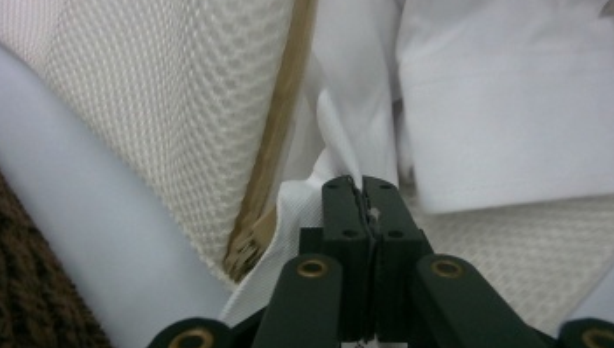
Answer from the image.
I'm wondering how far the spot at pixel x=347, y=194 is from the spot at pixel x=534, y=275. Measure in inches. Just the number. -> 2.5
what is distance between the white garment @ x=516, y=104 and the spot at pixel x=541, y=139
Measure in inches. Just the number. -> 0.6
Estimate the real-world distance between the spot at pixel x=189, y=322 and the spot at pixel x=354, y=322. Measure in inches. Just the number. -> 1.4
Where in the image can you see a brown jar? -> brown jar not found
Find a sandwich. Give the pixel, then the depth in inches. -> can't see any sandwich
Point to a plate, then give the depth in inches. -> plate not found
